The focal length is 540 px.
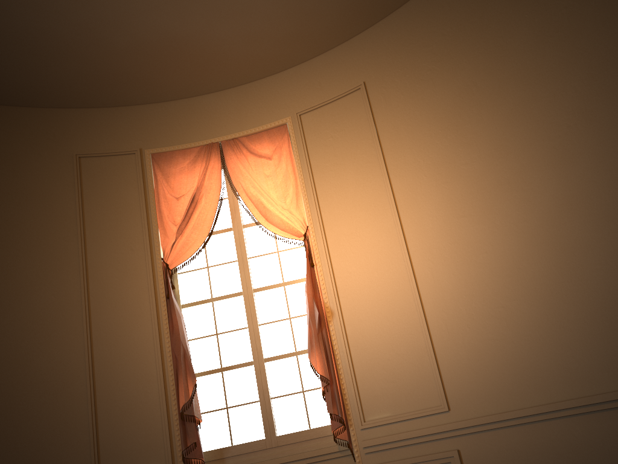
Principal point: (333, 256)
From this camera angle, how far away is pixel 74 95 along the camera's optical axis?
15.8ft

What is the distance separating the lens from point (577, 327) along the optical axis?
11.1ft

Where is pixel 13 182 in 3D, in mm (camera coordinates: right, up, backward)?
(-2710, 626, -4530)

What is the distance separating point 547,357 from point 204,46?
3645 millimetres

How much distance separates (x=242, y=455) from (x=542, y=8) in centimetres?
401

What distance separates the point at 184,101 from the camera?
514 centimetres

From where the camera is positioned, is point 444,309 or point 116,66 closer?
point 444,309

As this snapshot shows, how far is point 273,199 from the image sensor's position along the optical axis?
15.6 feet

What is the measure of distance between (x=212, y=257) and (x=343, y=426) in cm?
189

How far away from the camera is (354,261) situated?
4.38m

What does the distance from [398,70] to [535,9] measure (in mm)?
1184

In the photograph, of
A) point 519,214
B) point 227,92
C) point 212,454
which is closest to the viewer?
point 519,214

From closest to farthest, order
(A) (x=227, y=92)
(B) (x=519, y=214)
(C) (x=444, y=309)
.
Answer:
(B) (x=519, y=214), (C) (x=444, y=309), (A) (x=227, y=92)

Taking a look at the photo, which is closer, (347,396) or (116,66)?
(347,396)

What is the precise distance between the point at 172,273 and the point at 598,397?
3.36 meters

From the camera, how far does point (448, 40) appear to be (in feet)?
13.9

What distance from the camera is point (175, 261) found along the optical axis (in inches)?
183

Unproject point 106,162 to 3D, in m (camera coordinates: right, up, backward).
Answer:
(-2.06, 0.85, -4.85)

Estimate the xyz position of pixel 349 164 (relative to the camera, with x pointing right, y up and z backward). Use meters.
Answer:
(0.13, 0.79, -4.59)

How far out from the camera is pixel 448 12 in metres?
4.26

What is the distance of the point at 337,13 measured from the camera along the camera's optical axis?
450 cm

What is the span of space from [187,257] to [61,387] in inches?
55.4

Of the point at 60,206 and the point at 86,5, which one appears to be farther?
the point at 60,206
